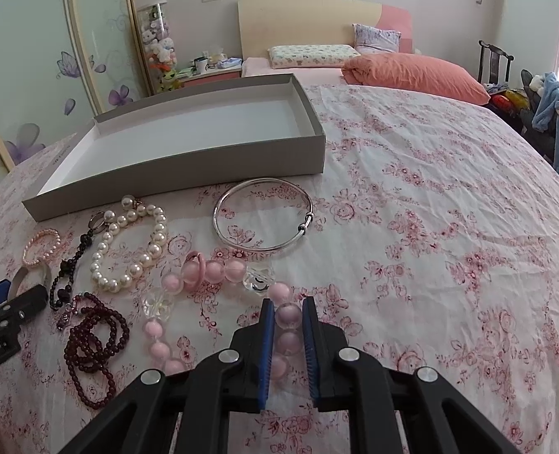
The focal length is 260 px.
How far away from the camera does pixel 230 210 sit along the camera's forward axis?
0.591 feet

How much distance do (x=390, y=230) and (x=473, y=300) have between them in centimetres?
7.2

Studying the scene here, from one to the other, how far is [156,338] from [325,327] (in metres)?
0.093

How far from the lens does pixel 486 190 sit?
0.186 meters

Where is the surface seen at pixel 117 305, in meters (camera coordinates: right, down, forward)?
(-0.102, 0.048, 0.132)

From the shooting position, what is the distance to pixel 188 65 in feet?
5.924

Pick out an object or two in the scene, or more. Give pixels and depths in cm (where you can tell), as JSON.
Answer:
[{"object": "headboard", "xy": [289, 18]}, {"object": "bed", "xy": [434, 221], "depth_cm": 16.2}, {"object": "pink bead bracelet", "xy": [222, 271]}, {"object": "box", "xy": [222, 167], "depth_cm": 18.7}]

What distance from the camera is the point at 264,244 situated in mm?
158

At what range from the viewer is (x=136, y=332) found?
121mm

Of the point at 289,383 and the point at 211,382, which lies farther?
the point at 289,383

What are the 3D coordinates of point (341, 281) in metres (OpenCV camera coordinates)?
(0.034, 0.030, 0.136)

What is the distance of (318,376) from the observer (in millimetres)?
65

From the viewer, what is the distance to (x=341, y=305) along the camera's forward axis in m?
0.127

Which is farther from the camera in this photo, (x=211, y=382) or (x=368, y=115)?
(x=368, y=115)

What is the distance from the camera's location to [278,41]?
5.565ft

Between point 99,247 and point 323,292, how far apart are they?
16.2 cm

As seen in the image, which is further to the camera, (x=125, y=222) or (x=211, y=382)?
(x=125, y=222)

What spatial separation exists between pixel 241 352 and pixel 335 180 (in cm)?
15.4
